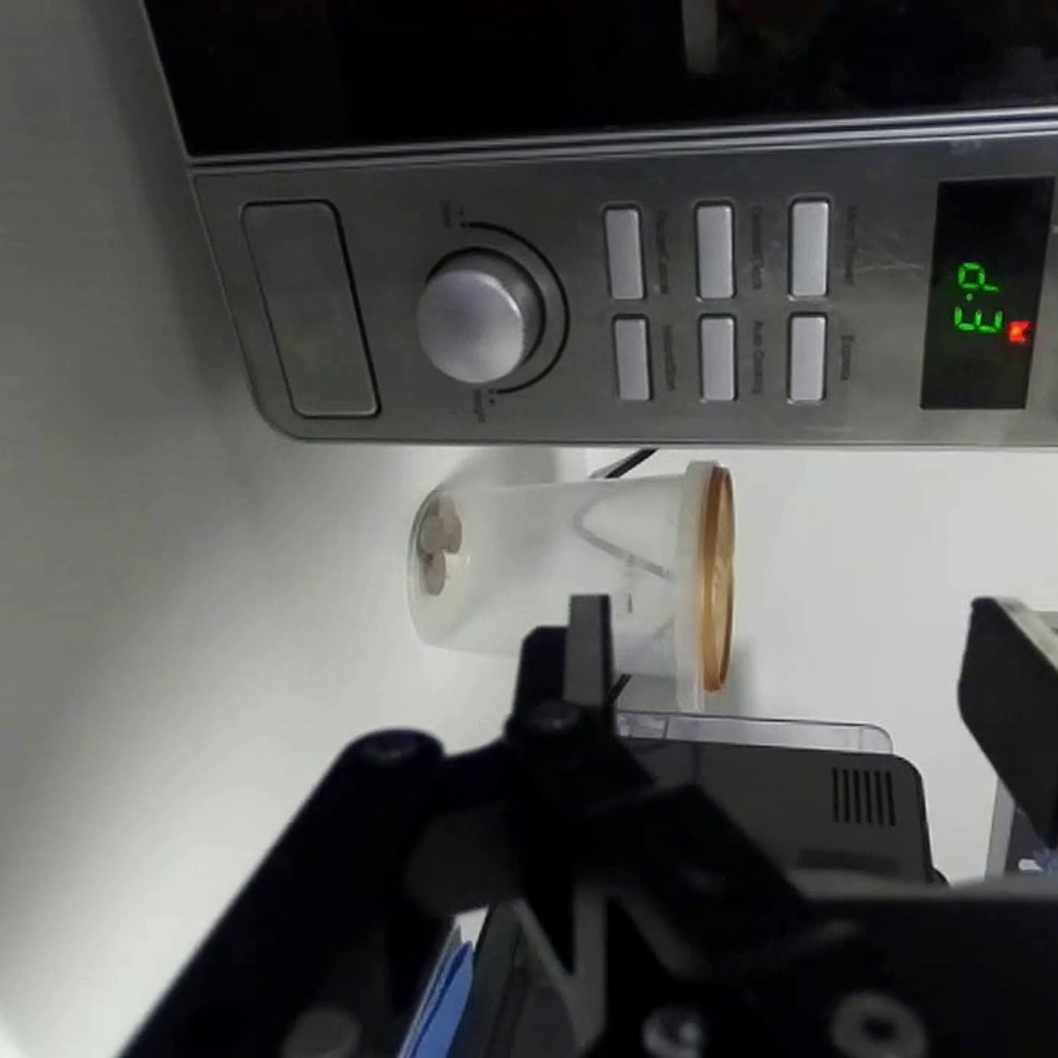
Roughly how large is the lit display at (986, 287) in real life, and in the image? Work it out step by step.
Real size: about 5.3 cm
Edge pixels: (976, 409), (996, 179)
Size in pixels = sqrt((996 - 976)^2 + (409 - 179)^2) = 231 px
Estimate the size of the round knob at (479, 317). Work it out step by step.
Real size: about 3.3 cm
Edge pixels: (430, 362), (525, 277)
Size in pixels = sqrt((525 - 430)^2 + (362 - 277)^2) = 127 px
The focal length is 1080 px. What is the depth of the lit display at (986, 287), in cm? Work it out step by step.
Depth = focal length * real size / size in pixels = 1080 * 5.3 / 231 = 24.8 cm
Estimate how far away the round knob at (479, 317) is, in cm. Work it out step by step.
Depth = focal length * real size / size in pixels = 1080 * 3.3 / 127 = 28.1 cm
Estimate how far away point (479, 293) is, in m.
0.263
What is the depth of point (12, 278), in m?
0.248
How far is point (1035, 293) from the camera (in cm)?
24.1
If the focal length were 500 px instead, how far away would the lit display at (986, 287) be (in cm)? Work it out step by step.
Depth = focal length * real size / size in pixels = 500 * 5.3 / 231 = 11.5 cm
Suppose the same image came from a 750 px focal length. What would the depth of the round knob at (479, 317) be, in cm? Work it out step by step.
Depth = focal length * real size / size in pixels = 750 * 3.3 / 127 = 19.5 cm
